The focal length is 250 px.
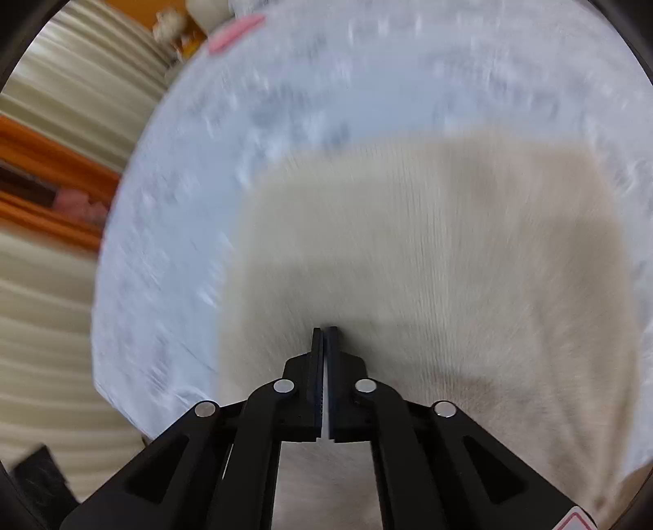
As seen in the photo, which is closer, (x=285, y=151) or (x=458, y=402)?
(x=458, y=402)

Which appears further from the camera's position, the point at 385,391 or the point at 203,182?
the point at 203,182

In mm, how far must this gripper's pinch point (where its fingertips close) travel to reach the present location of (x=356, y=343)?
42

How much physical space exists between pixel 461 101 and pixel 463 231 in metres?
0.138

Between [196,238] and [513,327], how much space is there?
31.9 centimetres

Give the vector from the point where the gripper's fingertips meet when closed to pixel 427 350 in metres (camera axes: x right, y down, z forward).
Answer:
(0.061, 0.011, 0.016)

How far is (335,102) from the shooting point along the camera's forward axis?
234mm

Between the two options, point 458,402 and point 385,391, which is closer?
point 385,391

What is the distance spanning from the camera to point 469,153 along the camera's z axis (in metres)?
0.160

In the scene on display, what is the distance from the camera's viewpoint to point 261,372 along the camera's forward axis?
0.632 feet

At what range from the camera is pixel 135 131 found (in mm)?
1050

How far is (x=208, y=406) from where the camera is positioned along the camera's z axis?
68 millimetres

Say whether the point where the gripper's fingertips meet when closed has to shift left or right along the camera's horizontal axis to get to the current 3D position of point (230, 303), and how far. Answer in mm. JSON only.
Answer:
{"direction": "left", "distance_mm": 93}

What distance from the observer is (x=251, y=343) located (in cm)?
20.4

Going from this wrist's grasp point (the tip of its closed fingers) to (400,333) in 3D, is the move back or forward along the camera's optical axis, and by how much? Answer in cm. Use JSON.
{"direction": "forward", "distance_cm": 2.6}

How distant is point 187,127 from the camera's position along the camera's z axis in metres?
0.403

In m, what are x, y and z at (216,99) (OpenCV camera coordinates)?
(-0.225, -0.355, 0.385)

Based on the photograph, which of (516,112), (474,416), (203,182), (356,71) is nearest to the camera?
(474,416)

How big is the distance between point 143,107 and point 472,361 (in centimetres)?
200.2

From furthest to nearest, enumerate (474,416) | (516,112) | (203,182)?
(203,182) > (516,112) > (474,416)

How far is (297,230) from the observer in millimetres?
207

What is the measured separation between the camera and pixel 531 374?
0.111 m

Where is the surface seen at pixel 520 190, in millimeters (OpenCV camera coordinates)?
(140, -61, 137)

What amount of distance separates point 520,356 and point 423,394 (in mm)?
68

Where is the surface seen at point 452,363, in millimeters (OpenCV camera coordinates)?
(77, 55, 137)

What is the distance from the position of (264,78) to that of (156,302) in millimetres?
396

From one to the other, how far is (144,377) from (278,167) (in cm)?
33.6
